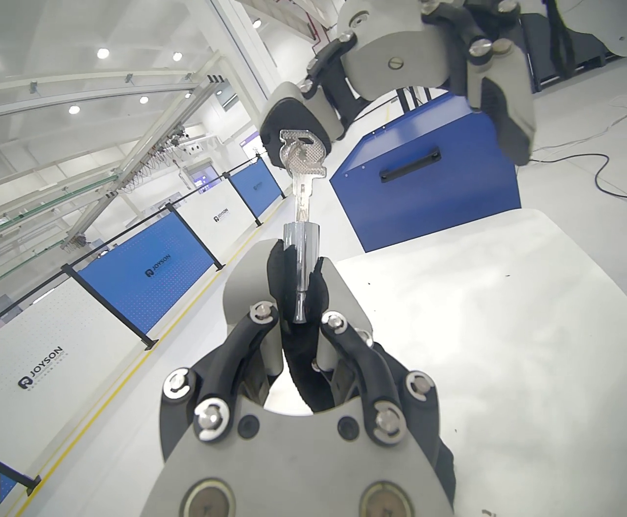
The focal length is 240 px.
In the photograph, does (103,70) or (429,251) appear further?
(103,70)

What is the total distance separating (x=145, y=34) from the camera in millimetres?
3412

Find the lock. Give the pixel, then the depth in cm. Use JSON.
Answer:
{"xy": [301, 266], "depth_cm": 11.6}

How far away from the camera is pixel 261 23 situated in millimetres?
4792

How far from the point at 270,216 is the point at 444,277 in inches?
187.76

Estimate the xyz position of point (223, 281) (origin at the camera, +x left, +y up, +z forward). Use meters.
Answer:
(1.032, -0.257, 3.149)

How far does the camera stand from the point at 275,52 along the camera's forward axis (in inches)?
199.90

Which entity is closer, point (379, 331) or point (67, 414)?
point (379, 331)

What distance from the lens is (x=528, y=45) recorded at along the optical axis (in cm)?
249.0

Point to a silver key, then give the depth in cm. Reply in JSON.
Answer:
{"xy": [302, 162], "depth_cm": 14.2}

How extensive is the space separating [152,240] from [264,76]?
361.6 cm

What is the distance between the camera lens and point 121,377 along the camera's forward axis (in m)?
2.367

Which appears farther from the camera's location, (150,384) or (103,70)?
(103,70)

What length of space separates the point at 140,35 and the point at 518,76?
5.496 metres

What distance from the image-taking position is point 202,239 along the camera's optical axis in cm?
362.8

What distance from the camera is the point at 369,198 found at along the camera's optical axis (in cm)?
64.8

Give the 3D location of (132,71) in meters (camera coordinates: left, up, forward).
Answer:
(2.817, 3.232, 3.669)

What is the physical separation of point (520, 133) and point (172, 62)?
624.7 centimetres

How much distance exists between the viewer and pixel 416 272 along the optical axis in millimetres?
496
